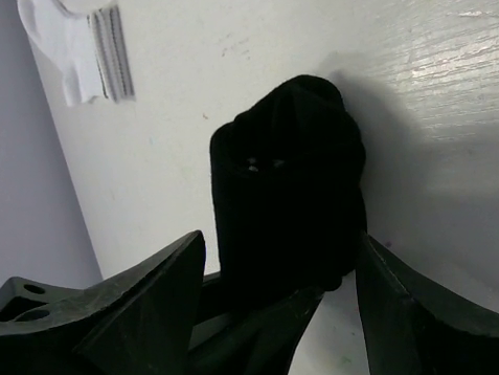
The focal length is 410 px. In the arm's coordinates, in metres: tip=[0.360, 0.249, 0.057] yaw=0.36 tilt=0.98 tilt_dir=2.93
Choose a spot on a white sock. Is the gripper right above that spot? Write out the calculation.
White sock: at (62, 32)
Spot straight below the gripper: (302, 234)
Offset right in the image ≈ -0.414 m
Offset up in the image ≈ 0.060 m
Image right, in the arm's axes = (cos(yaw), sin(yaw)) = (cos(0.36), sin(0.36)) = (0.936, 0.352)
Image up, in the arm's axes = (-sin(yaw), cos(yaw)) = (-0.352, 0.936)
Move = offset right · image right + offset up · image up = -0.414 · (0.936, 0.352) + 0.060 · (-0.352, 0.936) = (-0.409, -0.090) m
Target = tip + move = (0.360, 0.249) + (-0.409, -0.090) = (-0.049, 0.159) m
Length of the move = √((-0.409)² + (-0.090)²) = 0.419 m
Lined up (within 0.02 m)? 0.419 ≥ 0.02, so no
